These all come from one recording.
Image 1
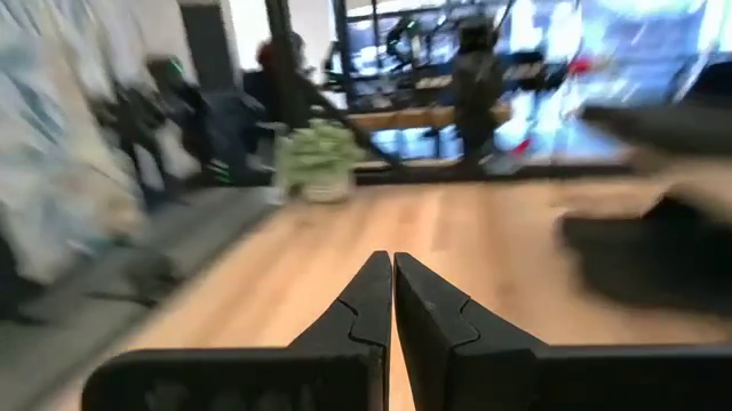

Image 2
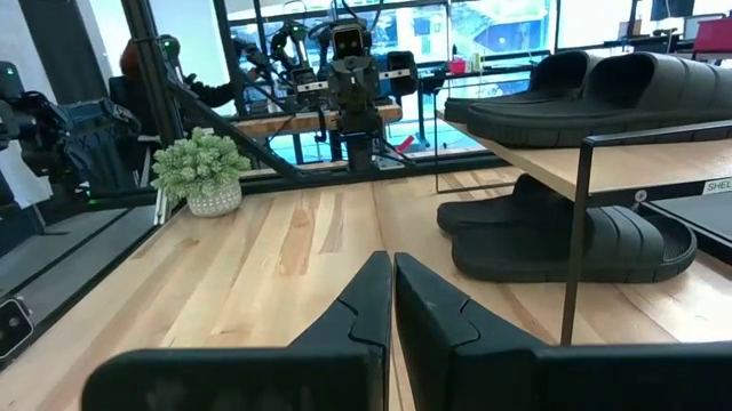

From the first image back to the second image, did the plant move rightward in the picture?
No.
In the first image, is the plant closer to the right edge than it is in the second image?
Yes.
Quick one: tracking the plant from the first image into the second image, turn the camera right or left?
Left.
